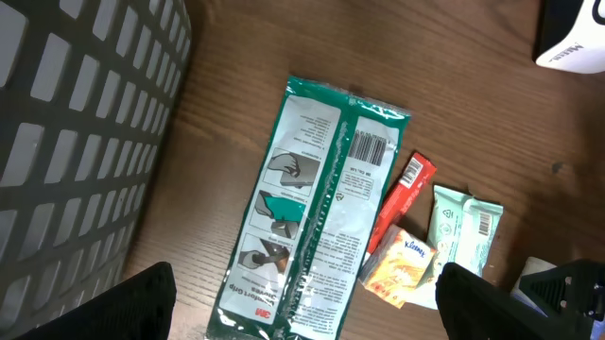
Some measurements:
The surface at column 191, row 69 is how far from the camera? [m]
0.333 m.

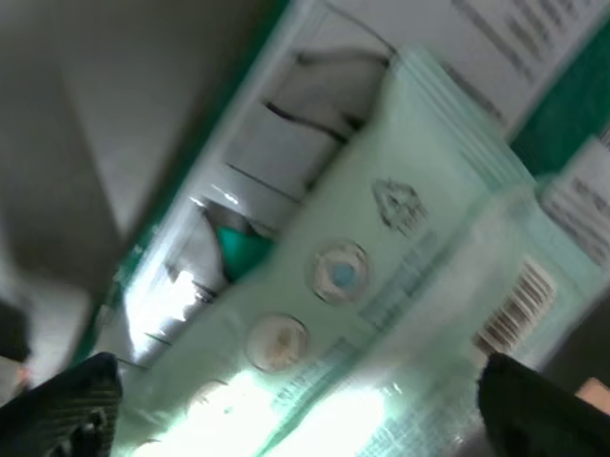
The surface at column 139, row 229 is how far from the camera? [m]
0.100 m.

